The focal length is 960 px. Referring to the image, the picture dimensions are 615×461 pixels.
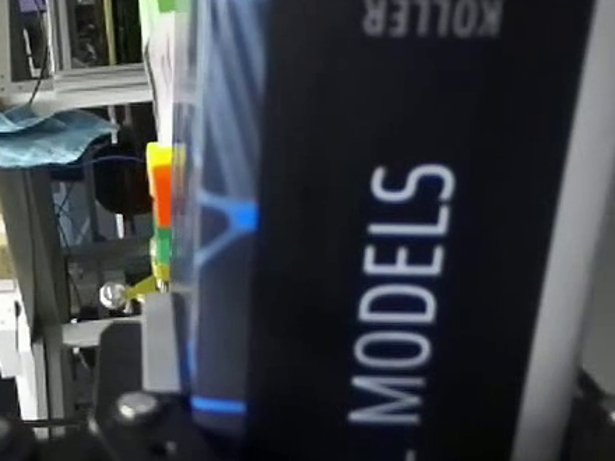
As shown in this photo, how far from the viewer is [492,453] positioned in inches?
4.92

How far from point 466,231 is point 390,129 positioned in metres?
0.015

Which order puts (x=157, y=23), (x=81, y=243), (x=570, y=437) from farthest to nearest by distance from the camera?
(x=81, y=243) → (x=157, y=23) → (x=570, y=437)

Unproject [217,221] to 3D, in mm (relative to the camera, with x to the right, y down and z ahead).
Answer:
(-11, -1, 111)

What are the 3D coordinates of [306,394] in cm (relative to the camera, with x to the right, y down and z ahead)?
(0.0, 2.0, 11.9)

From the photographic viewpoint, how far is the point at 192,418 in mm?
123

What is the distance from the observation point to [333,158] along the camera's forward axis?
0.108 meters

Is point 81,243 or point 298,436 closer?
point 298,436

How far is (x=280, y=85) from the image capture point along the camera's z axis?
0.104m

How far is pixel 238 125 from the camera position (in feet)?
0.348

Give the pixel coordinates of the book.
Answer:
[428,154]

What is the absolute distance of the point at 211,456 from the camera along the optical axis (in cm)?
11.3

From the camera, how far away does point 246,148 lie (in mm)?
107

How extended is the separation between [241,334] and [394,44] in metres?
0.038

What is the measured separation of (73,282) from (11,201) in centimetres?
138.4

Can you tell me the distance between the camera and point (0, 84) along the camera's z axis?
101.06 inches

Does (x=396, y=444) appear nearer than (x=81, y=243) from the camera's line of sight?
Yes
